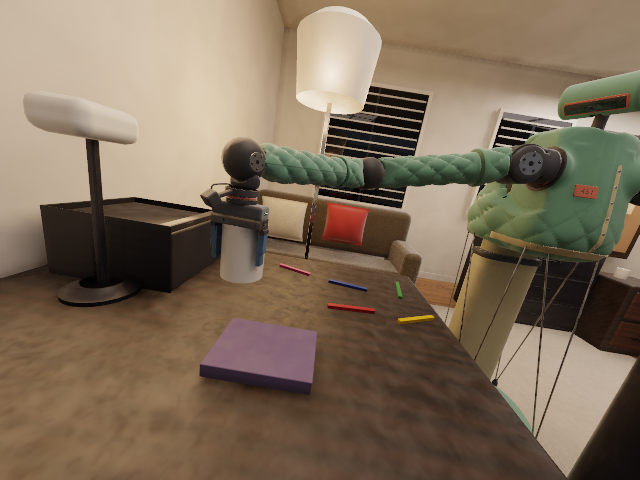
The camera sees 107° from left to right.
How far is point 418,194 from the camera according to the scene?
3.249 metres

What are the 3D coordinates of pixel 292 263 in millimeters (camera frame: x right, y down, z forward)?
(-130, 111, 1120)

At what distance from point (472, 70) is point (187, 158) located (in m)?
3.392

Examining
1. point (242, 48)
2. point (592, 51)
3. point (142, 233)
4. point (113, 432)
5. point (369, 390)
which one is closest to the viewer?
point (113, 432)

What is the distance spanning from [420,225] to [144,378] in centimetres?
342.9

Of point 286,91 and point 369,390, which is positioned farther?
point 286,91

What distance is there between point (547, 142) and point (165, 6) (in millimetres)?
1686

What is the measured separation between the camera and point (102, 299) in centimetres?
61.8

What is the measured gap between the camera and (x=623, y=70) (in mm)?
2632

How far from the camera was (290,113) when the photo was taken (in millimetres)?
3077

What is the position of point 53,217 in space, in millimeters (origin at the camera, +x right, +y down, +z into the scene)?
(-763, -64, 677)

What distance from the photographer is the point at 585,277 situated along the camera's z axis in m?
2.365

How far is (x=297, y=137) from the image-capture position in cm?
314.5

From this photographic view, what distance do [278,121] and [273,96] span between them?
30.0 cm

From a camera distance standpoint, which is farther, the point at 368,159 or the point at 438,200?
the point at 438,200

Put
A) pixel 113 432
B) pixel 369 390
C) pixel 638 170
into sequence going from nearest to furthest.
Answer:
pixel 113 432, pixel 369 390, pixel 638 170

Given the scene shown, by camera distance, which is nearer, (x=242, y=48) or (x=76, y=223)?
(x=76, y=223)

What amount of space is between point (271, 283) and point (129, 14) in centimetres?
116.0

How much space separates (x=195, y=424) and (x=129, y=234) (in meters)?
0.555

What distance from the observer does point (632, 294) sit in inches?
83.41

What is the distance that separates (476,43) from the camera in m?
2.585

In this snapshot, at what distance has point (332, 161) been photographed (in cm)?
66.9

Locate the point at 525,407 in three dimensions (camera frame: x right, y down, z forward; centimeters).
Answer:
(127.7, 104.1, 147.0)
